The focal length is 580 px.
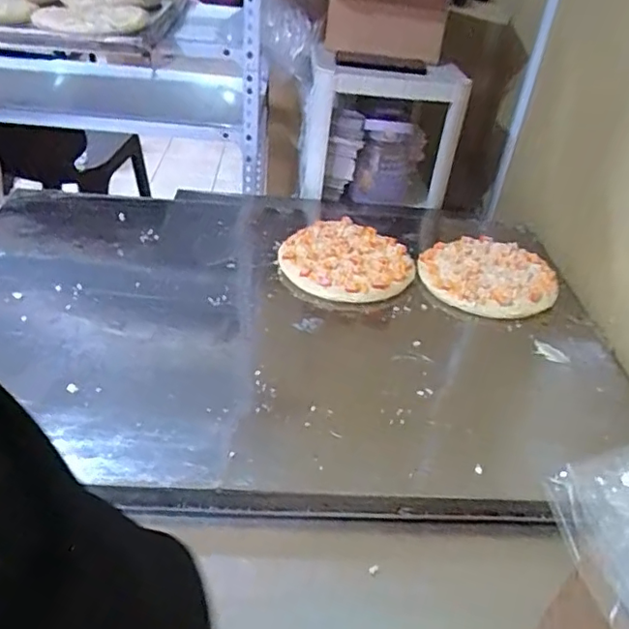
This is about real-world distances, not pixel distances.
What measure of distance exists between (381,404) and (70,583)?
1.361 ft

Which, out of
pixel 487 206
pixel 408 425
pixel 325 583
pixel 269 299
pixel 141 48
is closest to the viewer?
pixel 325 583

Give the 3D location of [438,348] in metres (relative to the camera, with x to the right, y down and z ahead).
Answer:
(0.162, 0.045, 0.763)

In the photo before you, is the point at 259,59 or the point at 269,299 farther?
the point at 259,59

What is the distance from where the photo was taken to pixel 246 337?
29.83 inches

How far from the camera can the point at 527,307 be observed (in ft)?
2.686

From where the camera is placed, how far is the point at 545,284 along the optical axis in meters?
0.857

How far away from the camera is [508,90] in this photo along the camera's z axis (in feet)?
3.987

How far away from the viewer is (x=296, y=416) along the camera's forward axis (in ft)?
2.124

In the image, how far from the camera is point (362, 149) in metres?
1.102

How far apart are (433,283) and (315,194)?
0.397 m

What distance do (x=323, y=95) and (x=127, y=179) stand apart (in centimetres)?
163.4

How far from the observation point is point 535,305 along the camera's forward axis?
2.694ft

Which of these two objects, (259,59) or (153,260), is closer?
(153,260)

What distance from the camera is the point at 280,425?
635 millimetres

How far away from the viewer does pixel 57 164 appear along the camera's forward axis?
1.841 meters

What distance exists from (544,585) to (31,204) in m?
0.887

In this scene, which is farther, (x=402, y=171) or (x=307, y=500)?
(x=402, y=171)

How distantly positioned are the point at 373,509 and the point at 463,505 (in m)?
0.089

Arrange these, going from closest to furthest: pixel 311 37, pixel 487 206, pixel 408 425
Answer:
pixel 408 425
pixel 311 37
pixel 487 206

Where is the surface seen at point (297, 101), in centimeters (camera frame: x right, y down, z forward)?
(-4.1, -51.6, 141.5)

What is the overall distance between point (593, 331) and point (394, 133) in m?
0.533

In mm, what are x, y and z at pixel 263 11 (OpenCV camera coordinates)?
(-100, -598, 1153)
